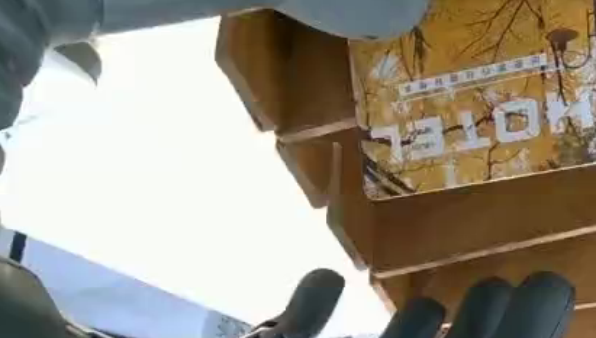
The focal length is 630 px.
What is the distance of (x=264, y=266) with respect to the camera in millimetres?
509

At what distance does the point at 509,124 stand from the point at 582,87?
0.053ft

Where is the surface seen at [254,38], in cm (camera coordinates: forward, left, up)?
(16.0, 0.9, 3.1)

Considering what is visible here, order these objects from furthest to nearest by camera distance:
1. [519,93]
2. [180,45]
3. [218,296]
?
[218,296] → [180,45] → [519,93]

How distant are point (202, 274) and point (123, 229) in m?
0.103

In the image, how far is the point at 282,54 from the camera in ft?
0.552

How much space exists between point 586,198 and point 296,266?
37.0cm

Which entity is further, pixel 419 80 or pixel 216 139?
pixel 216 139

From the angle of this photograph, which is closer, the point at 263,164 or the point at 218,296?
the point at 263,164

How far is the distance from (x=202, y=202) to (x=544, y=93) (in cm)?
30.3

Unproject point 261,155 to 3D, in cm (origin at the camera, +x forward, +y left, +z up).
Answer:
(35.3, 1.8, 0.6)

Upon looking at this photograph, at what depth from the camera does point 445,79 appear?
0.452ft

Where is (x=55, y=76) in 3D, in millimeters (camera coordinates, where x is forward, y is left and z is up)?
(271, 91, 34)

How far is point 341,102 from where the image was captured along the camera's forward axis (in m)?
0.155

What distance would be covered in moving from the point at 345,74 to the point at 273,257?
347mm

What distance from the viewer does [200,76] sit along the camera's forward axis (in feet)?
0.958

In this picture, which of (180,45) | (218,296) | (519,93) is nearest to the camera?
(519,93)

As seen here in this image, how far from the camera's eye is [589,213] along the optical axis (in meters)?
0.149

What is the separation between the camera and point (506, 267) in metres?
0.183

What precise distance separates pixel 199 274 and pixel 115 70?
27.4 centimetres

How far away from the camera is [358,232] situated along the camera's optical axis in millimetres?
182

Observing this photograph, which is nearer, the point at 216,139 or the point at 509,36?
the point at 509,36

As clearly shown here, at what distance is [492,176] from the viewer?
12.9cm
